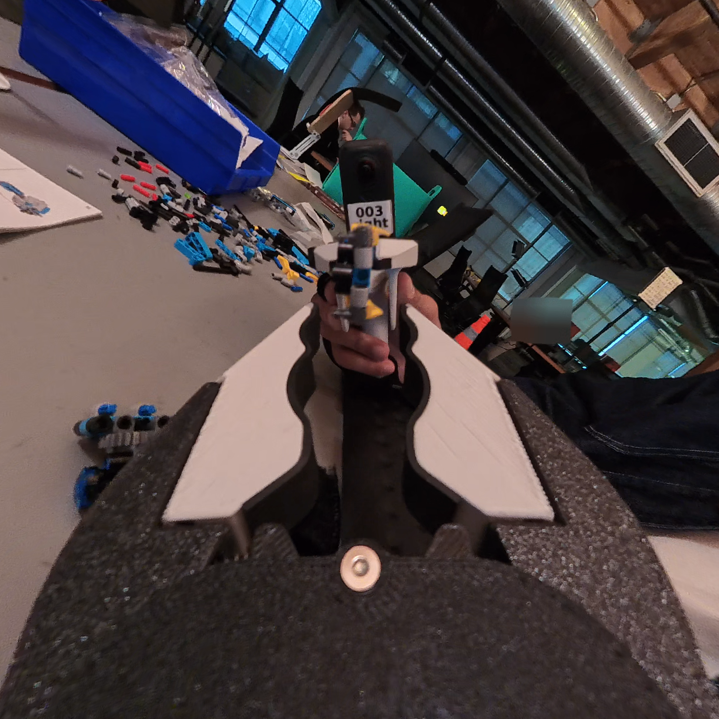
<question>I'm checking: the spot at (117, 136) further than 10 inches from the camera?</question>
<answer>yep</answer>
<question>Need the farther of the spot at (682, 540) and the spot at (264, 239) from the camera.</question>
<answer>the spot at (264, 239)</answer>
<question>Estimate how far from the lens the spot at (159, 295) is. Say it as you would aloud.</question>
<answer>eleven inches</answer>
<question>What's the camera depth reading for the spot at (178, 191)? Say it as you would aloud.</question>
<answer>seventeen inches</answer>
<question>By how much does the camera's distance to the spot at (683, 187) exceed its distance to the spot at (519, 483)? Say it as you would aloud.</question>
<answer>one hundred nineteen inches</answer>
